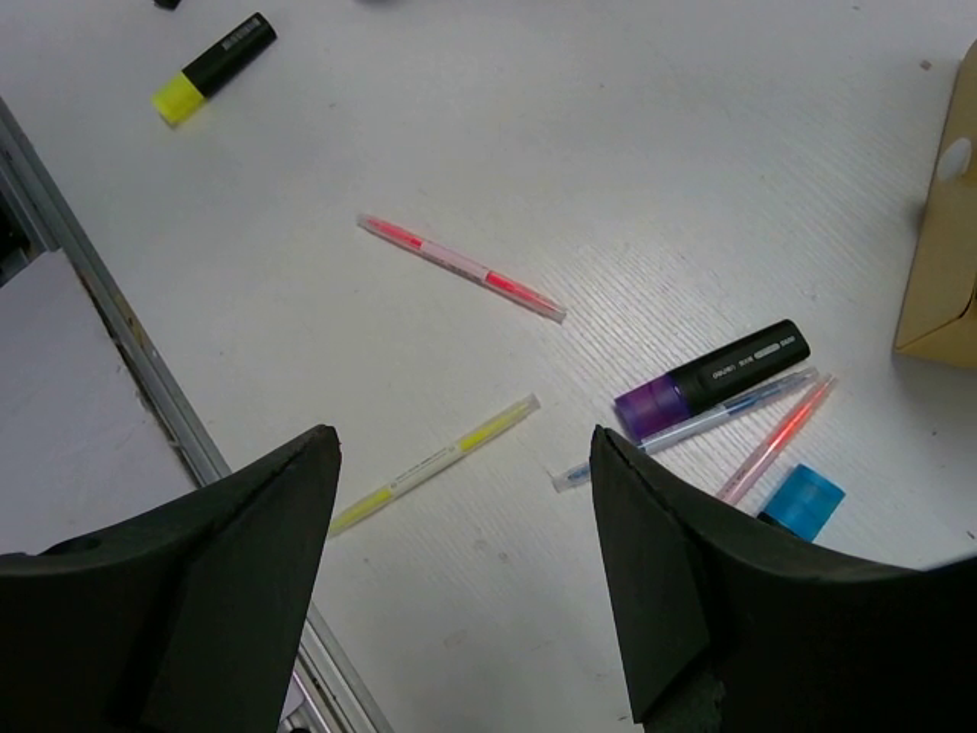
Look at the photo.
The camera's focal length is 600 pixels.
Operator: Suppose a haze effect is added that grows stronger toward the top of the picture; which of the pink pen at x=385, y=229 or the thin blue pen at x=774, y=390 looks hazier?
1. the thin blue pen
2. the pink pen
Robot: 2
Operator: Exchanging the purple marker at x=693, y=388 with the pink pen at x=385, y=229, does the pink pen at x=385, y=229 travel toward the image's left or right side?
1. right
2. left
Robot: 1
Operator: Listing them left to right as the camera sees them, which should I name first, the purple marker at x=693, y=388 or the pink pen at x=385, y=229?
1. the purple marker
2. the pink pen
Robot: 2
